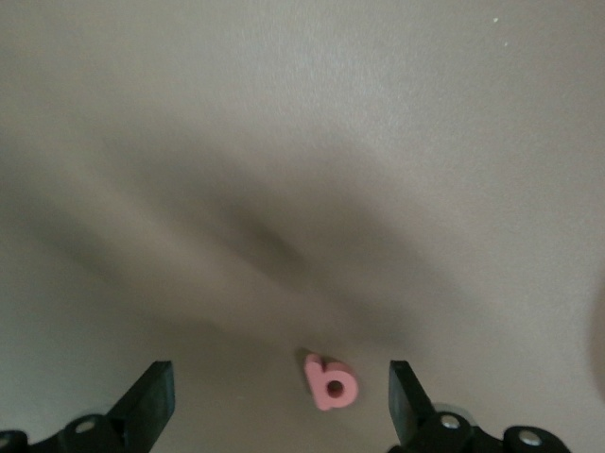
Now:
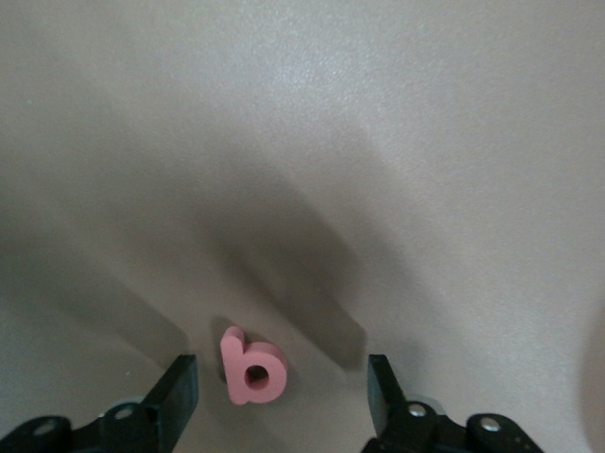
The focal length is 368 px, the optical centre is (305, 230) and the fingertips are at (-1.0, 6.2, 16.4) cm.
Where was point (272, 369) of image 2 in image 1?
[345, 381]
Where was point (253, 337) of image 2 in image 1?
[328, 360]
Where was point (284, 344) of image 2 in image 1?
[351, 362]
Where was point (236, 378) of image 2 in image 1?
[319, 391]
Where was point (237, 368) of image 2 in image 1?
[319, 384]
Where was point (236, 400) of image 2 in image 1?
[321, 407]
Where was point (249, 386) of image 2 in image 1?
[330, 396]
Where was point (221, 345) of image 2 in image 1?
[305, 369]
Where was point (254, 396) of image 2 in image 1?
[335, 403]
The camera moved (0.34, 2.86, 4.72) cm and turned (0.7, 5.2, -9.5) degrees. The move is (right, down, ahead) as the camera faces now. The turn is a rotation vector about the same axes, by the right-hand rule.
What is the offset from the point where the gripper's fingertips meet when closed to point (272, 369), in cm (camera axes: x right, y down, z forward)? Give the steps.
Match in image 1: (345, 381)
Lens distortion: small
Without the rotation = (345, 381) rotated by (-0.7, -5.2, 9.5) degrees = (286, 388)
Shift in y = 388 - 369 = 19 px
Pixels from centre = 388 - 230 = 158 px
Depth = (focal length * move down - pixels from centre * move ahead) / shift = (368 * 2.86 - 158 * 4.72) / 19 = (1052.48 - 745.76) / 19 = 306.72 / 19 = 16.1 cm
Right of the camera = (x - centre x) * depth / focal length = (272 - 305) * 16.1 / 368 = -1.4 cm
Down from the camera = (y - centre y) * depth / focal length = (369 - 230) * 16.1 / 368 = 6.1 cm
Offset = (right, down, depth) - fingertips = (-1.4, 6.1, 16.1) - (-1.0, 6.2, 16.4) = (-0.4, -0.1, -0.3) cm
Between the fingers? yes
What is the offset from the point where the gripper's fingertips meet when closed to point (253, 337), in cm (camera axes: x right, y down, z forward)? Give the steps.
Match in image 1: (328, 360)
Lens distortion: small
Without the rotation = (328, 360) rotated by (-0.7, -5.2, 9.5) degrees = (272, 364)
Shift in y = 364 - 337 = 27 px
Pixels from centre = 364 - 230 = 134 px
Depth = (focal length * move down - pixels from centre * move ahead) / shift = (368 * 2.86 - 134 * 4.72) / 27 = (1052.48 - 632.48) / 27 = 420 / 27 = 15.6 cm
Right of the camera = (x - centre x) * depth / focal length = (253 - 305) * 15.6 / 368 = -2.2 cm
Down from the camera = (y - centre y) * depth / focal length = (337 - 230) * 15.6 / 368 = 4.5 cm
Offset = (right, down, depth) - fingertips = (-2.2, 4.5, 15.6) - (-1.0, 6.2, 16.4) = (-1.2, -1.7, -0.8) cm
Between the fingers? maybe
